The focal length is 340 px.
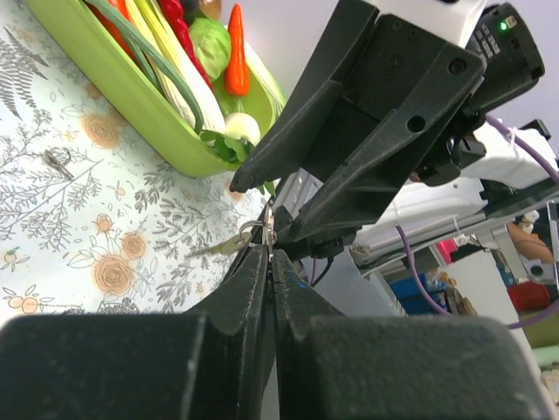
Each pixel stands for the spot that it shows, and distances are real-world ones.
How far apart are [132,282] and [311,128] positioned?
256 millimetres

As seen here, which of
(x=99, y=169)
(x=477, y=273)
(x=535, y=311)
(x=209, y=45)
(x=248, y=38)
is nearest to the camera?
(x=99, y=169)

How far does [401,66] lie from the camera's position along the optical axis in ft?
0.602

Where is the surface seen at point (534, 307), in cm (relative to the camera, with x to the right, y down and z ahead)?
(186.7, 67.0, 240.8)

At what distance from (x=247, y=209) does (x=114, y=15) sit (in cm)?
32.3

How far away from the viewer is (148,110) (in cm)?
39.5

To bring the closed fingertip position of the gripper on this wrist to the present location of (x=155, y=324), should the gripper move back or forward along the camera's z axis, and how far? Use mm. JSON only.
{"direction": "back", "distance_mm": 115}

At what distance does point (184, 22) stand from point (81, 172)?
0.269 m

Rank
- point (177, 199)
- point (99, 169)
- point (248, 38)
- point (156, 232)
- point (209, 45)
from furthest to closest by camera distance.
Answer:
1. point (248, 38)
2. point (209, 45)
3. point (177, 199)
4. point (156, 232)
5. point (99, 169)

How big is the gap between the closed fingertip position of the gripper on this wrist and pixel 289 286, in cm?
5.1

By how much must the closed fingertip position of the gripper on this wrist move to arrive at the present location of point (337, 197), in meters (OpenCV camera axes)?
(0.032, -0.025, 0.011)

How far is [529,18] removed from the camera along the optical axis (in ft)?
1.833

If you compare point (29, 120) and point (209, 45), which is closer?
point (29, 120)

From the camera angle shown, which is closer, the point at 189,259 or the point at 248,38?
the point at 189,259

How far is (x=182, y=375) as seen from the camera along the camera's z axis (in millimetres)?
35

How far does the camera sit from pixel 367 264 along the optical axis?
2.821ft

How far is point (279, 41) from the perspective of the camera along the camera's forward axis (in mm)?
674

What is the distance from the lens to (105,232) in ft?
1.146

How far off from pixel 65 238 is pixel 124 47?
221 mm

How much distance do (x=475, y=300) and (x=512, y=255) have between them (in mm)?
2126

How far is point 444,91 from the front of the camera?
16.3 cm

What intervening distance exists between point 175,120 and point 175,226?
12.9 centimetres

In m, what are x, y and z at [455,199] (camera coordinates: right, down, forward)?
(0.262, -0.020, 0.488)

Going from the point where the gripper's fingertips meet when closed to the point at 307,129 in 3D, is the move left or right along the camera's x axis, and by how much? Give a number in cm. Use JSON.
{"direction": "right", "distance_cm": 2.1}

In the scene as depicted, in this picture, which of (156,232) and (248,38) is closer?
(156,232)

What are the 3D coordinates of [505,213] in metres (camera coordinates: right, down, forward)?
(0.342, 0.001, 0.499)

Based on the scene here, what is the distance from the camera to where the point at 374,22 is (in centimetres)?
18.1
